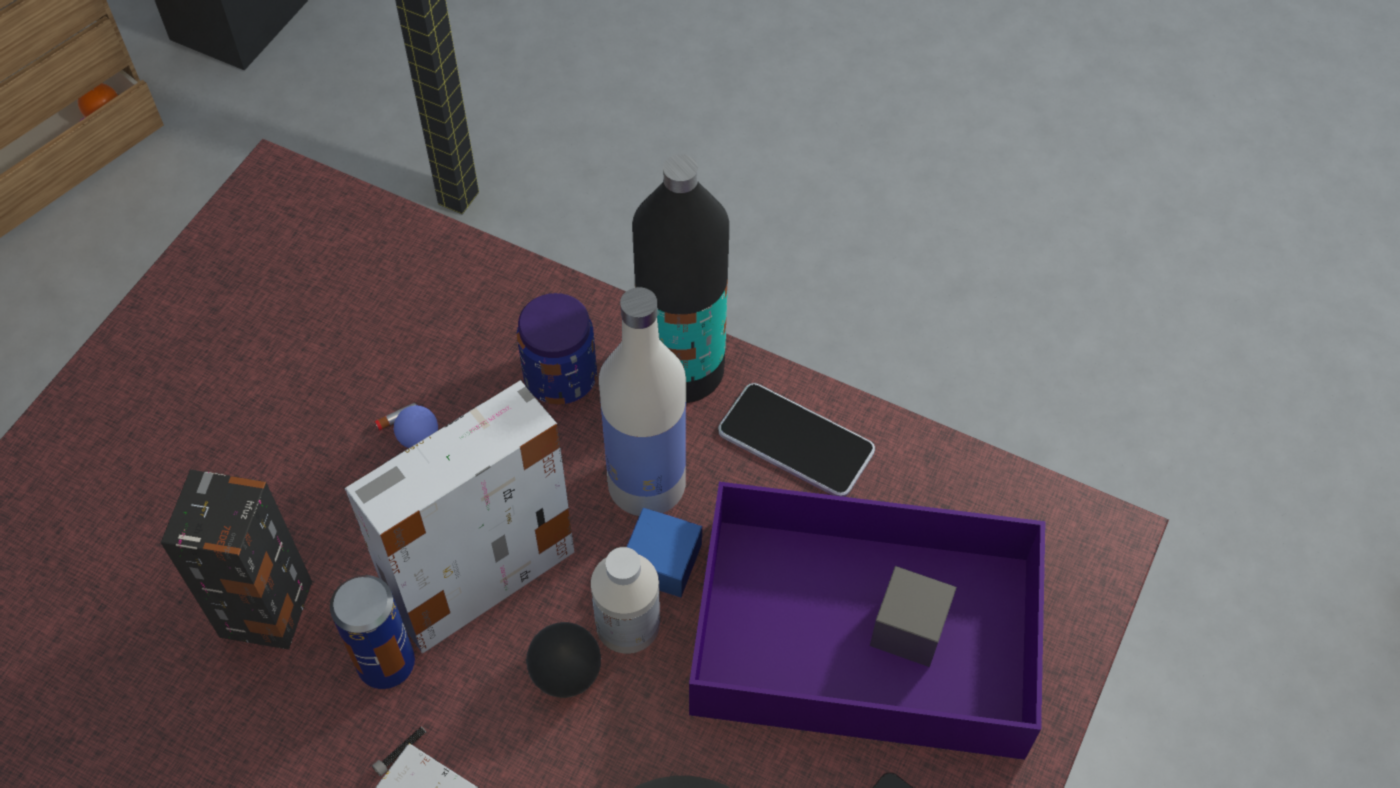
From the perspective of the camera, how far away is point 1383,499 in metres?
2.610

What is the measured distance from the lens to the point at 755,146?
9.892ft

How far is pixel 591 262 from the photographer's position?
286.3cm

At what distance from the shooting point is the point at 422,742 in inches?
54.84

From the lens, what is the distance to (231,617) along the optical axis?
139.5 centimetres

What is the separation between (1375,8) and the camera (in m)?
3.226

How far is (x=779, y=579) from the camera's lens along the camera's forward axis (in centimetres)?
147.7

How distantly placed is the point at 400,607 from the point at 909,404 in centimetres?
146.8

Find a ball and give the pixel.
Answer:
[563, 659]

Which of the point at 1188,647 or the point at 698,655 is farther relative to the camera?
the point at 1188,647

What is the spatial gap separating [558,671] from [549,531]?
132mm

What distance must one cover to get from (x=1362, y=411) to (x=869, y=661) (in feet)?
5.319

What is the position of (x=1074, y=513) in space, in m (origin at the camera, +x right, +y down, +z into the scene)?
(0.363, 0.116, 1.520)

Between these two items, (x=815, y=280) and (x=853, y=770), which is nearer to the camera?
(x=853, y=770)

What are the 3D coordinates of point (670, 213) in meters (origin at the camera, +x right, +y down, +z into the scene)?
(-0.026, -0.157, 1.366)

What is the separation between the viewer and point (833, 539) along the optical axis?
1500 millimetres

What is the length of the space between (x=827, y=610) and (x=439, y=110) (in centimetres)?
151.0

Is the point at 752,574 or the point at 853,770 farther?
the point at 752,574

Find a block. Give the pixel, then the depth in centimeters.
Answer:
[912, 616], 139.5 centimeters
